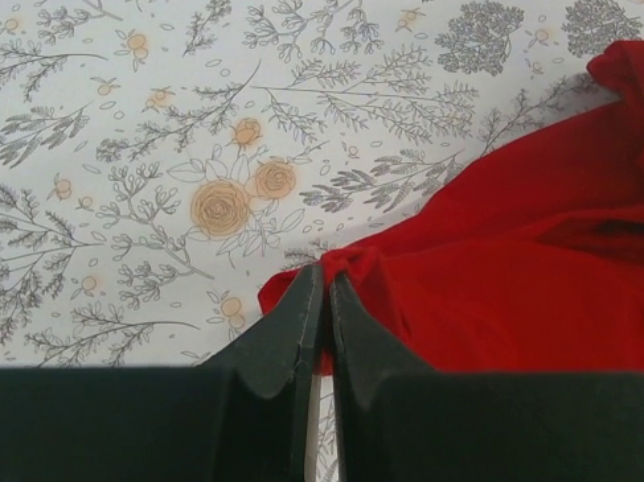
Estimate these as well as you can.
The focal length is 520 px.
Compute the norm of the vector from the point at (99,171) to the point at (560,65). Report lengths in cm. Around 33.0 centimetres.
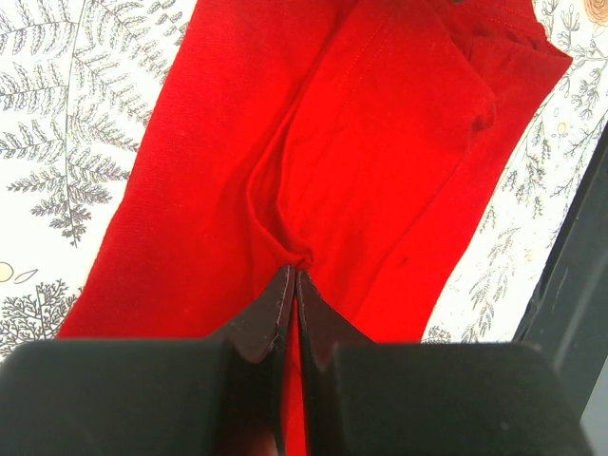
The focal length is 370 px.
Compute the norm of the vector from the point at (574,122) to the point at (260,101). Report lengths in cm. Around 24.5 centimetres.
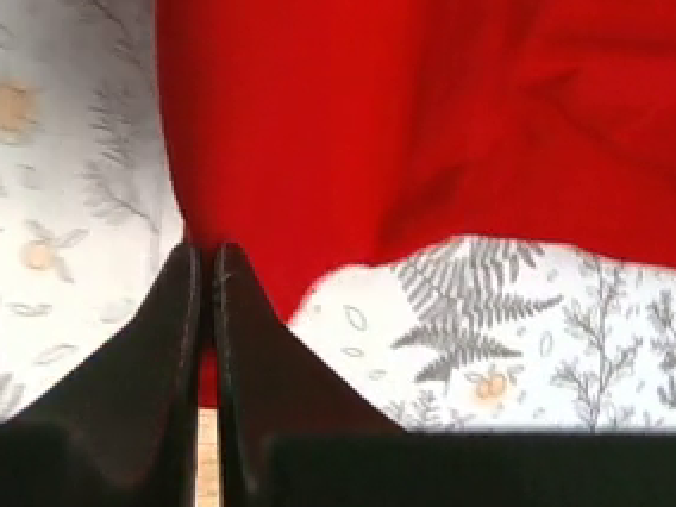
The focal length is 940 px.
Compute the norm of the vector from the point at (253,308) to the point at (460,260). Report lengths in cm. Around 26.0 centimetres.
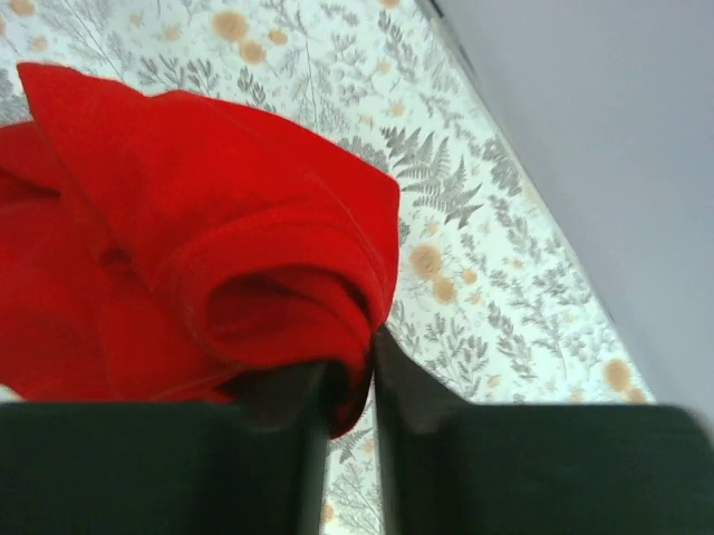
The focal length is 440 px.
Compute the norm of the vector from the point at (293,258) to the point at (3,415). Report lengths in cm. Around 9.3 centimetres.
